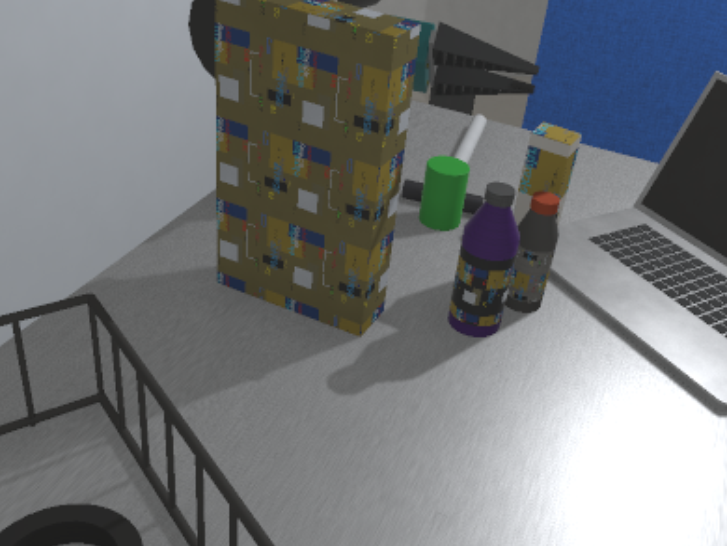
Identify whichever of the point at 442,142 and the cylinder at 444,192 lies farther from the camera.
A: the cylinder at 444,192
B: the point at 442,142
B
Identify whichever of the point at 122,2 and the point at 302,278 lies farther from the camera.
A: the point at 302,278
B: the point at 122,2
B
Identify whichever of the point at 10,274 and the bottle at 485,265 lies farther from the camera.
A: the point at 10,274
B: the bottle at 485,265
A
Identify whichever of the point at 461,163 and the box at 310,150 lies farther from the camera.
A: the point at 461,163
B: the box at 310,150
A
